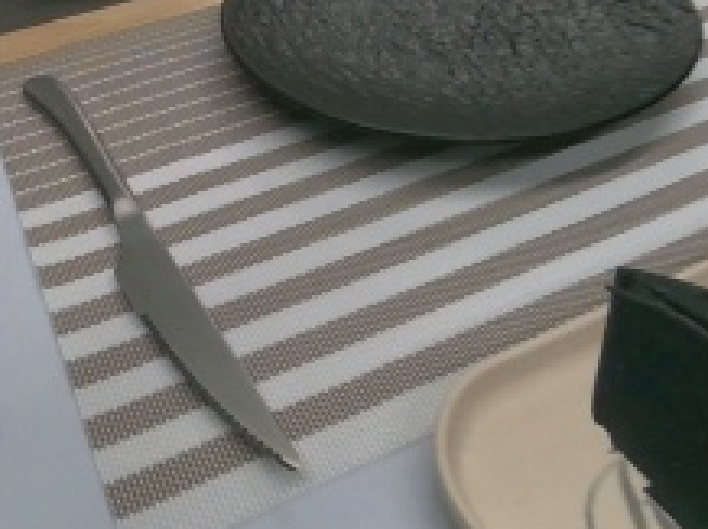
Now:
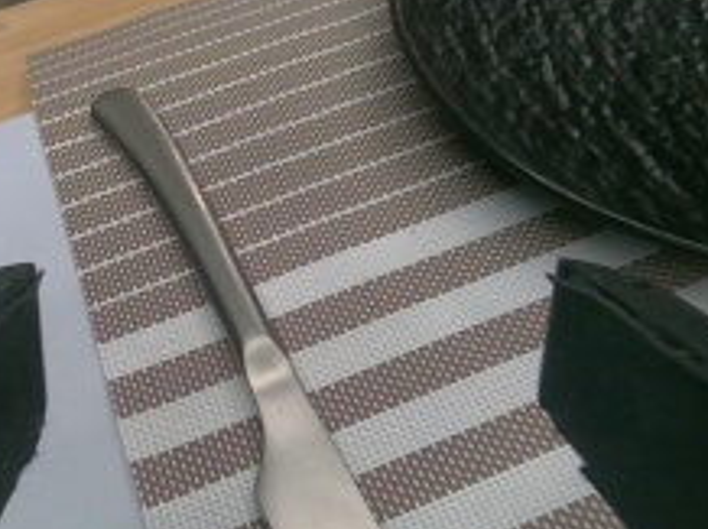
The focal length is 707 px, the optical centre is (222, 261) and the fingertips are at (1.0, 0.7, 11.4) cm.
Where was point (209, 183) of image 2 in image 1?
[100, 128]
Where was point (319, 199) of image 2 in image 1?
[172, 134]
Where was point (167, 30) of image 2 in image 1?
[80, 51]
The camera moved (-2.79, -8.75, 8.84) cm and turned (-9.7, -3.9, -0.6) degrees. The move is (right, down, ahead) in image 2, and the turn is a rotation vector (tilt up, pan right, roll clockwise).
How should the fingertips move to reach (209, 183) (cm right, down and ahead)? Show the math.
Match in image 1: (100, 128)
Lens distortion: small
With the camera's turn undone = (100, 128) rotated by (9.7, 3.9, 0.6) degrees = (147, 0)
Shift in y = 0 − 183 = -183 px
Pixels from centre = 0 − 261 = -261 px
Depth = (focal length × move down − pixels from centre × move ahead) ÷ shift = (707 × (-8.75) − (-261) × 8.84) ÷ (-183) = (-6186.25 − (-2307.24)) ÷ (-183) = -3879.01 ÷ (-183) = 21.2 cm
Right of the camera = (x − centre x) × depth ÷ focal length = (209 − 222) × 21.2 ÷ 707 = -0.4 cm
Down from the camera = (y − centre y) × depth ÷ focal length = (183 − 261) × 21.2 ÷ 707 = -2.3 cm
Offset = (right, down, depth) − fingertips = (-0.4, -2.3, 21.2) − (1.0, 0.7, 11.4) = (-1.4, -3.0, 9.8) cm
Between the fingers? no
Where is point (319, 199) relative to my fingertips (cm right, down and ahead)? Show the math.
Match in image 1: (172, 134)
Lens distortion: small
With the camera's turn undone = (172, 134) rotated by (9.7, 3.9, 0.6) degrees = (221, 5)
Shift in y = 5 − 199 = -194 px
Pixels from centre = 5 − 261 = -256 px
Depth = (focal length × move down − pixels from centre × move ahead) ÷ shift = (707 × (-8.75) − (-256) × 8.84) ÷ (-194) = (-6186.25 − (-2263.04)) ÷ (-194) = -3923.21 ÷ (-194) = 20.2 cm
Right of the camera = (x − centre x) × depth ÷ focal length = (319 − 222) × 20.2 ÷ 707 = 2.8 cm
Down from the camera = (y − centre y) × depth ÷ focal length = (199 − 261) × 20.2 ÷ 707 = -1.8 cm
Offset = (right, down, depth) − fingertips = (2.8, -1.8, 20.2) − (1.0, 0.7, 11.4) = (1.8, -2.5, 8.8) cm
Between the fingers? no
